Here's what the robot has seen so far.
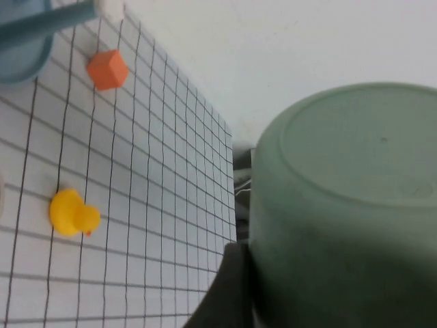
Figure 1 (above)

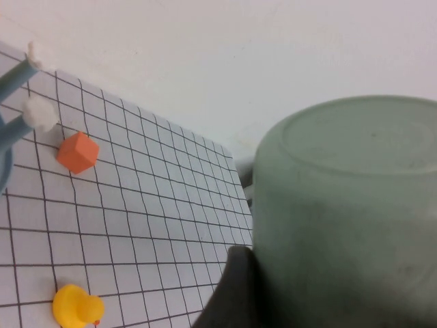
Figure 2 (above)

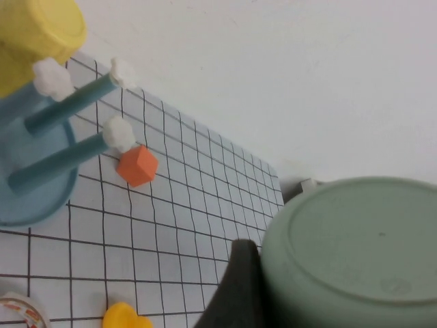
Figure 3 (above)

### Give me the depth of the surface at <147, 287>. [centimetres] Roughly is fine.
43 cm

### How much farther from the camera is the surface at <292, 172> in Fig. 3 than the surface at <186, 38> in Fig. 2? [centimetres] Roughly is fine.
31 cm

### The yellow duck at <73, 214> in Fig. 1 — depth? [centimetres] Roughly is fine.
37 cm

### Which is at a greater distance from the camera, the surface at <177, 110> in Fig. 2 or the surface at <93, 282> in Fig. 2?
the surface at <177, 110> in Fig. 2

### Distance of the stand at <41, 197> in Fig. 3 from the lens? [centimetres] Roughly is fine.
36 cm

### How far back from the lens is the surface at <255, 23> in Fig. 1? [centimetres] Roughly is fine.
58 cm

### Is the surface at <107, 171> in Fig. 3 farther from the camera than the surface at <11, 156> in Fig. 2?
yes

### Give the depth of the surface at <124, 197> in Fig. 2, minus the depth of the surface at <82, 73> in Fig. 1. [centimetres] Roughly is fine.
8 cm

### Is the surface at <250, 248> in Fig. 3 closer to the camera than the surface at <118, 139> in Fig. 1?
yes

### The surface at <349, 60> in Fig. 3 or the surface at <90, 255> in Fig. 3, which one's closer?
the surface at <90, 255> in Fig. 3

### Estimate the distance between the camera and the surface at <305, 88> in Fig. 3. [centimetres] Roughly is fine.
61 cm

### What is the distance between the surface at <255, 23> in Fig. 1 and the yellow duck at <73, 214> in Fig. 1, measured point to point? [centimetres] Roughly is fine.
37 cm

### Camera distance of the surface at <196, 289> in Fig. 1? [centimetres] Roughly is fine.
61 cm

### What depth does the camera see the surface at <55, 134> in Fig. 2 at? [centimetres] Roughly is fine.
45 cm

